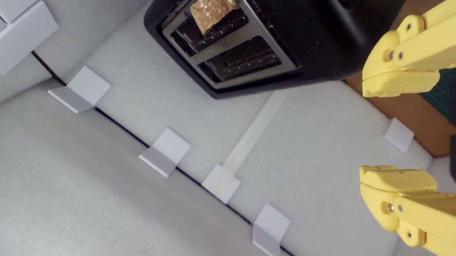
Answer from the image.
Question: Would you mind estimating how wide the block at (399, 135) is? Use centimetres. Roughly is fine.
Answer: 8 cm

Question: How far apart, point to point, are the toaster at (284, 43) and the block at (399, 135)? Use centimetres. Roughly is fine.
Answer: 58 cm

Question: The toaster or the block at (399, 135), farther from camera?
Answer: the block

